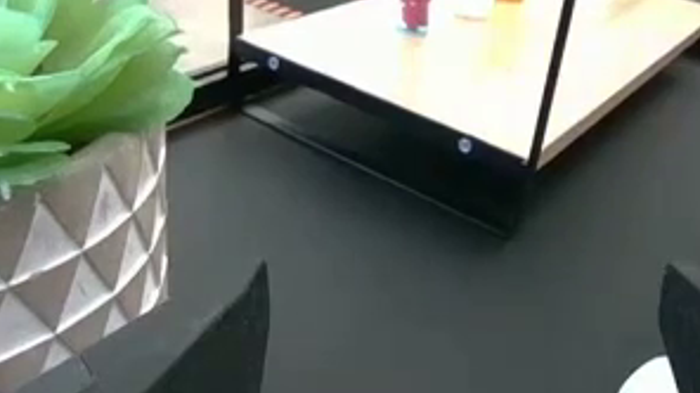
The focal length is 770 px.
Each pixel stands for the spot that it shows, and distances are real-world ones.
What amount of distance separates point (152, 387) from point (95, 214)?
0.093m

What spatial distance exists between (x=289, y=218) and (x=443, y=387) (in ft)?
0.390

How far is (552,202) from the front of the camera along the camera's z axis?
393mm

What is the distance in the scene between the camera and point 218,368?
8.6 cm

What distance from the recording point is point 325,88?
0.410m

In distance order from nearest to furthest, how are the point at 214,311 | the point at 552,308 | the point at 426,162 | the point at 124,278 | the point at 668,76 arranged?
the point at 214,311, the point at 124,278, the point at 552,308, the point at 426,162, the point at 668,76

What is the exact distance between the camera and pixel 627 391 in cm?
25.9

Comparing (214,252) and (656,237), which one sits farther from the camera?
(656,237)

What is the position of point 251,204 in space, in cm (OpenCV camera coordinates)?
(-4.6, 0.4, 37.0)

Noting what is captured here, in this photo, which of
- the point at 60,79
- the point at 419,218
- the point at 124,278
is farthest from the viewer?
the point at 419,218

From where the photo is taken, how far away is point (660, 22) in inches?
21.66

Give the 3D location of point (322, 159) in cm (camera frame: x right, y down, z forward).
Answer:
(-1.4, -2.0, 40.7)

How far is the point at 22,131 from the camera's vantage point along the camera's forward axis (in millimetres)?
132

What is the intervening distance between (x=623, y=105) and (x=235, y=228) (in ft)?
0.978

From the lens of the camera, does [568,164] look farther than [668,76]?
No

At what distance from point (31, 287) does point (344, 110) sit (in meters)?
0.324

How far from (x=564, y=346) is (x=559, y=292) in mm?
34

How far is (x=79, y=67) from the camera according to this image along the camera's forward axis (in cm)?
13.9

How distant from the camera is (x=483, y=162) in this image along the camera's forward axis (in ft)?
1.218

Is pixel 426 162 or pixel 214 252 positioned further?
pixel 426 162

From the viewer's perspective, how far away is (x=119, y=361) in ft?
0.250

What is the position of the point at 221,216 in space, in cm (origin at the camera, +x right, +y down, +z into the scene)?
(-5.9, 0.9, 36.0)

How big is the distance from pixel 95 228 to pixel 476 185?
26.7 centimetres
